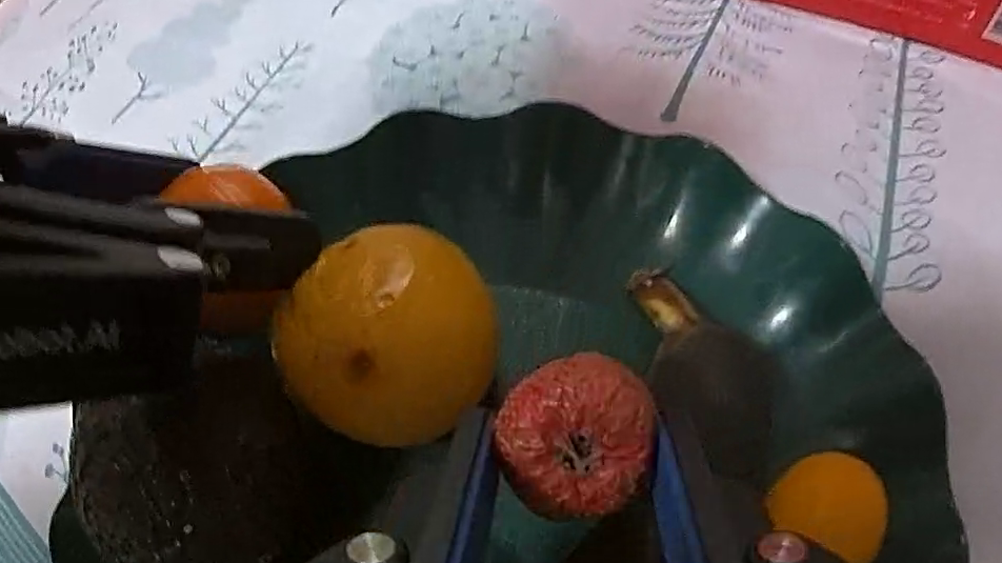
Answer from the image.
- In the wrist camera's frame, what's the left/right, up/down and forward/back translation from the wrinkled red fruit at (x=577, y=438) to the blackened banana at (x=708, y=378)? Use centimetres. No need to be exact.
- Right by 3 centimeters; up by 0 centimeters; forward by 4 centimeters
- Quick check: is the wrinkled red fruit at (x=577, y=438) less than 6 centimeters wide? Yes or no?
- Yes
